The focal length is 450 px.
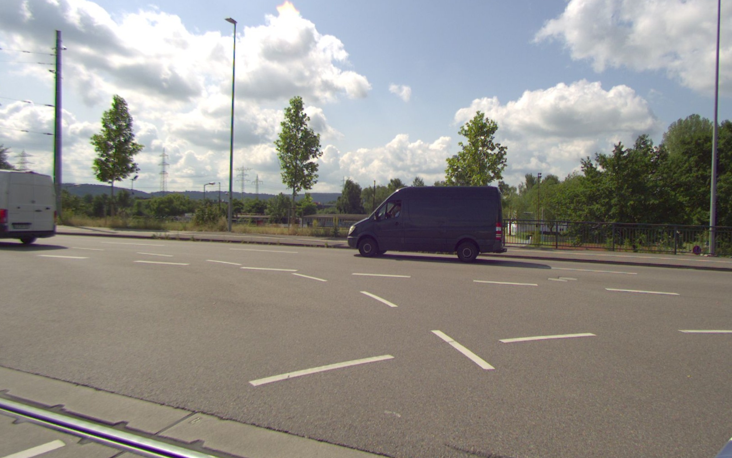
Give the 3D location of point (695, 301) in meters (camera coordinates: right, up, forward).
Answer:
(6.48, -1.36, 8.61)

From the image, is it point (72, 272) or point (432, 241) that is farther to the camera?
point (432, 241)

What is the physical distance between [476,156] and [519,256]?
7865mm

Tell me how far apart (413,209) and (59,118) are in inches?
1061

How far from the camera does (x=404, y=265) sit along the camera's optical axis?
1370 centimetres

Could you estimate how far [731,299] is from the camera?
9185mm

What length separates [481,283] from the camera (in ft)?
33.2

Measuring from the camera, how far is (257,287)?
29.4 ft

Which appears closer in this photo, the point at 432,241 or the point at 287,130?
the point at 432,241

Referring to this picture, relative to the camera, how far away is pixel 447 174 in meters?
23.8

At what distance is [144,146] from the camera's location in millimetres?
30723

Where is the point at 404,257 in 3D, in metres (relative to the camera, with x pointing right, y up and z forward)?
(1.44, -1.01, 16.41)

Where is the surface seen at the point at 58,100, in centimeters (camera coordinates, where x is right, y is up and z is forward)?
(-2027, 819, 3038)

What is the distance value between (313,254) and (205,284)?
7657 millimetres

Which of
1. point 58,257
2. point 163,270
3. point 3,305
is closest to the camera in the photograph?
point 3,305

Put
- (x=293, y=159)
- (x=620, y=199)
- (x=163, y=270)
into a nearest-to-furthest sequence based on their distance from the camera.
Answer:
(x=163, y=270) < (x=293, y=159) < (x=620, y=199)

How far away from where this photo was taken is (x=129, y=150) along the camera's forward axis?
30.3m

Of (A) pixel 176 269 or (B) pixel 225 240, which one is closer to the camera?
(A) pixel 176 269

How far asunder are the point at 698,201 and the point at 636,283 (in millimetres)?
38260

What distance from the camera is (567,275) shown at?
12398mm

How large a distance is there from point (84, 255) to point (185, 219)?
48.4ft

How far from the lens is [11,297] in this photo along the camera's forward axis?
7.31m

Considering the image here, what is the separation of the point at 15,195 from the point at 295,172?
1414 cm
